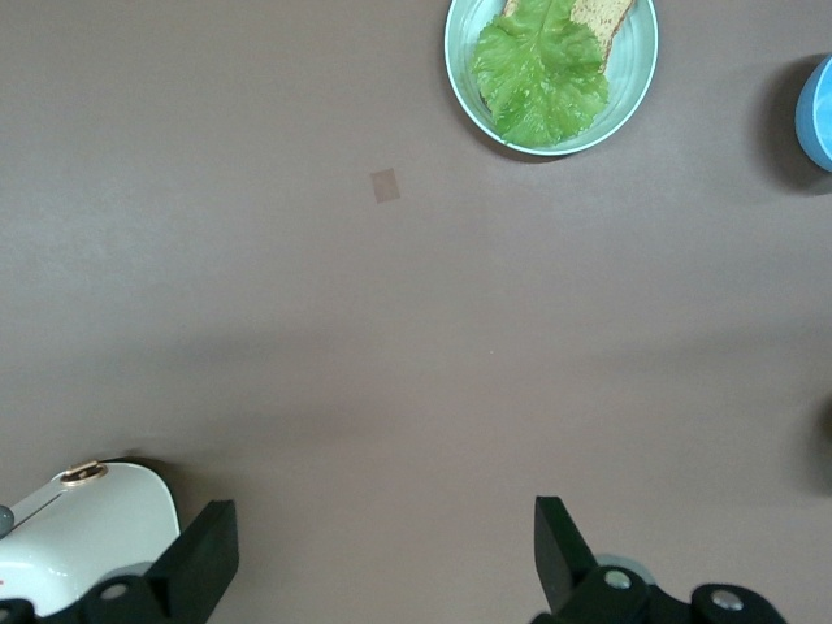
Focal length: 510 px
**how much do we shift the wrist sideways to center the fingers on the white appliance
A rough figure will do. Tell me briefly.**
It comes to 27 cm left.

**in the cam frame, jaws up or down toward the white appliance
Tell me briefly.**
Nudge it down.

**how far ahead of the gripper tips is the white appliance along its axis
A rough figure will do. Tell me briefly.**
Still 26 cm.

